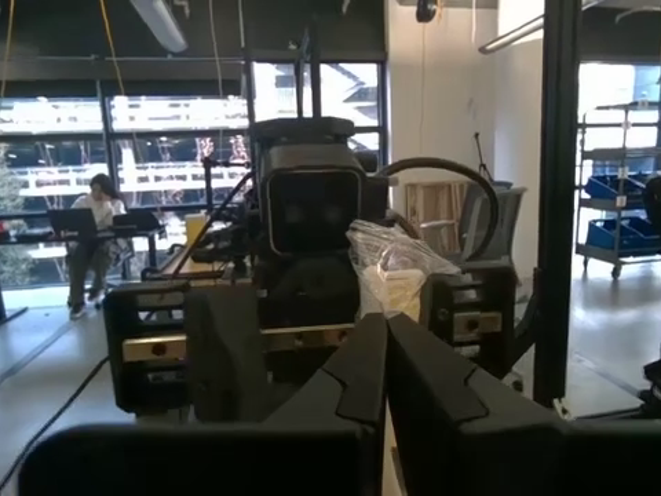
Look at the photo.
**Question:** Give me the range from the camera to the surface at <77, 204>.
**Answer:** 3.6m

**Question:** What's the depth of the surface at <612, 53> in this frame?
**Answer:** 4.3m

**Question:** I'd like the distance from the camera to the surface at <205, 161>.
**Answer:** 3.9m

**Question:** How far is the surface at <466, 117> from me, looking through this camera?
**Answer:** 4.3m

